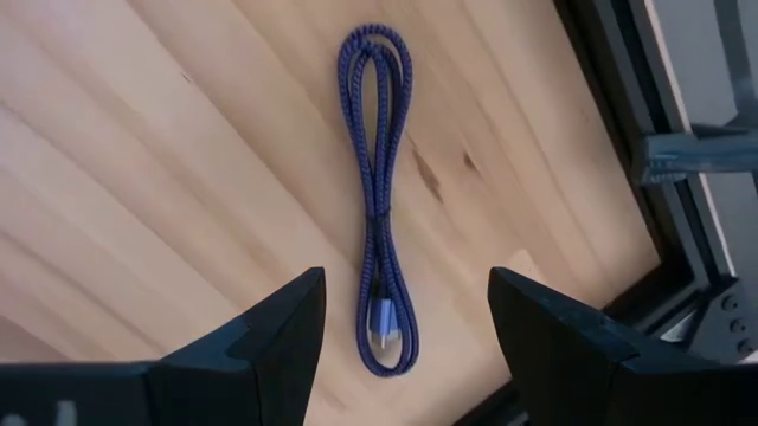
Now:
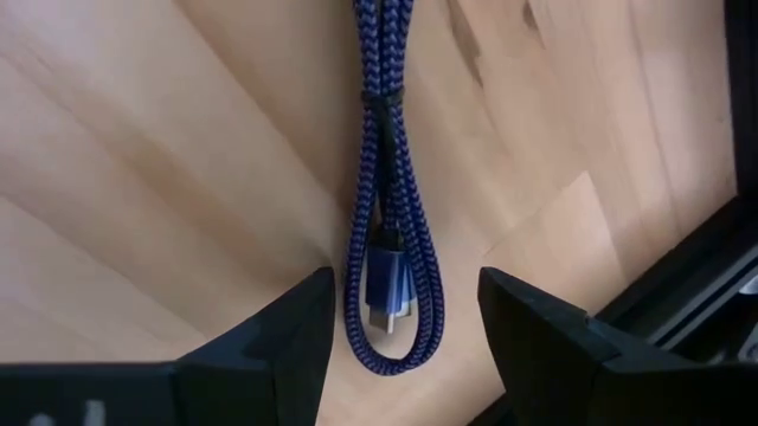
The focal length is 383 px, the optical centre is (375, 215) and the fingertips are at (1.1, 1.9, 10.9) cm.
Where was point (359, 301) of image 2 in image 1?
[366, 328]
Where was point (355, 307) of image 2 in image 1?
[363, 331]
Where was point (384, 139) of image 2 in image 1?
[376, 236]
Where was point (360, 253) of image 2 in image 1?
[366, 299]
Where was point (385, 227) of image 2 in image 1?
[380, 285]
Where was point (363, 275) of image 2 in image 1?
[368, 313]
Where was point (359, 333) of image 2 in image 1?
[365, 347]
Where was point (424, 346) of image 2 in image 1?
[407, 360]
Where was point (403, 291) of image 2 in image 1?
[391, 323]
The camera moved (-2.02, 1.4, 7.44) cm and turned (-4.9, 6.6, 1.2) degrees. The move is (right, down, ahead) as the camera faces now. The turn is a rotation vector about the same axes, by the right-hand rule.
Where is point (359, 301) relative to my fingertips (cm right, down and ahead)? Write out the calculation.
Same point in image 1: (366, 328)
Lens distortion: small
Without the rotation = (366, 328) rotated by (4.9, -6.6, -1.2) degrees = (324, 295)
Disparity in x = 324 - 359 = -35 px
Pixels from centre = 324 - 375 = -51 px
Depth = (focal length * move right - pixels from centre * move ahead) / disparity = (383 * (-2.02) - (-51) * 7.44) / (-35) = (-773.66 - (-379.44)) / (-35) = -394.22 / (-35) = 11.3 cm
Right of the camera = (x - centre x) * depth / focal length = (359 - 375) * 11.3 / 383 = -0.5 cm
Down from the camera = (y - centre y) * depth / focal length = (301 - 215) * 11.3 / 383 = 2.5 cm
Offset = (right, down, depth) - fingertips = (-0.5, 2.5, 11.3) - (1.1, 1.9, 10.9) = (-1.6, 0.6, 0.4) cm
Is that point where the fingertips would close? yes
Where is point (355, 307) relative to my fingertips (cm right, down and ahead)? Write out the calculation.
Same point in image 1: (363, 331)
Lens distortion: small
Without the rotation = (363, 331) rotated by (4.9, -6.6, -1.2) degrees = (321, 298)
Disparity in x = 321 - 355 = -34 px
Pixels from centre = 321 - 375 = -54 px
Depth = (focal length * move right - pixels from centre * move ahead) / disparity = (383 * (-2.02) - (-54) * 7.44) / (-34) = (-773.66 - (-401.76)) / (-34) = -371.9 / (-34) = 10.9 cm
Right of the camera = (x - centre x) * depth / focal length = (355 - 375) * 10.9 / 383 = -0.6 cm
Down from the camera = (y - centre y) * depth / focal length = (307 - 215) * 10.9 / 383 = 2.6 cm
Offset = (right, down, depth) - fingertips = (-0.6, 2.6, 10.9) - (1.1, 1.9, 10.9) = (-1.7, 0.7, 0.0) cm
Is that point where the fingertips would close? yes
